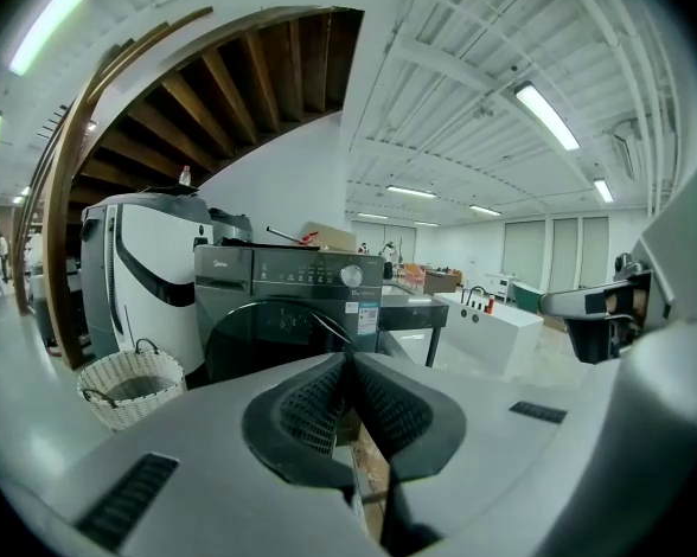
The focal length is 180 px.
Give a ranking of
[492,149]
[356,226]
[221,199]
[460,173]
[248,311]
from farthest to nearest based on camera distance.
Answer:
[356,226] > [460,173] > [492,149] > [221,199] > [248,311]

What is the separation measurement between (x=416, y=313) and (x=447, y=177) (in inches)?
160.69

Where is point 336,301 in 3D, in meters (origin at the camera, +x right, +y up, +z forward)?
(-0.038, -0.070, 0.542)

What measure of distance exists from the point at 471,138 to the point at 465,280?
510.8 centimetres

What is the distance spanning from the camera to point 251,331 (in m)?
0.522

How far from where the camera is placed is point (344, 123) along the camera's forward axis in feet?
5.972

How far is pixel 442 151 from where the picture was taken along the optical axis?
8.602 ft

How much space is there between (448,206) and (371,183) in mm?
2714

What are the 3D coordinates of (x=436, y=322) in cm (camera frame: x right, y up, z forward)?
(58.8, -30.4, 112.4)

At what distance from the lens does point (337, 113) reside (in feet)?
5.781

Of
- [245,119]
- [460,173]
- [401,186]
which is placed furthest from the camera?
[401,186]

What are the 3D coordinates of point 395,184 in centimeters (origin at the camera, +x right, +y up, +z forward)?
(129.3, 257.8, 445.9)

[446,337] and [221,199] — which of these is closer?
[221,199]

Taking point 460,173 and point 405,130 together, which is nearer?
point 405,130

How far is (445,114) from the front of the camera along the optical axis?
67.61 inches

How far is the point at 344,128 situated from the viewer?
1.918 m

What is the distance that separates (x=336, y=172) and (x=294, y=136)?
662 mm

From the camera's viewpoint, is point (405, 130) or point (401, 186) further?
point (401, 186)

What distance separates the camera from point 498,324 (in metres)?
1.713

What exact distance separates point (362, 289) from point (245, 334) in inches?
15.73

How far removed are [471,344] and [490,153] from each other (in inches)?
130.79

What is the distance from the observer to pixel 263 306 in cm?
50.8

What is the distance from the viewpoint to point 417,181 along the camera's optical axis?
412.5 cm
